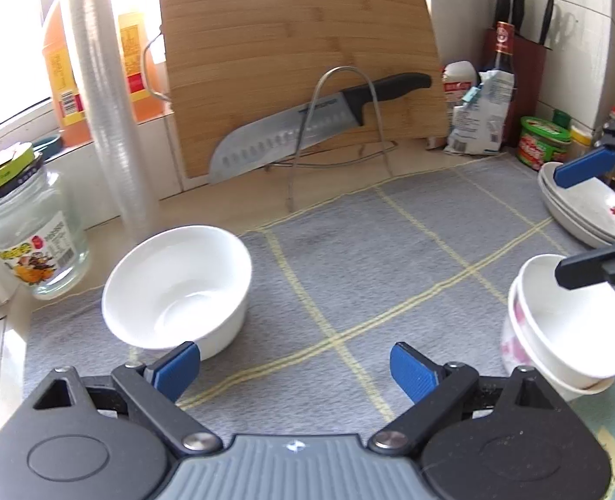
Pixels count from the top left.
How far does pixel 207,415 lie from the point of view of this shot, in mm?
183 mm.
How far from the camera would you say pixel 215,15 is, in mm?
265 mm.
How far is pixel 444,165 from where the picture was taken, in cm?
45 cm.
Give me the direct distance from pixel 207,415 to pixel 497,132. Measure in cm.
56 cm.
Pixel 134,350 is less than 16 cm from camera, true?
No.
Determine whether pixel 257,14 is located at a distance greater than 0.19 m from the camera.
Yes.
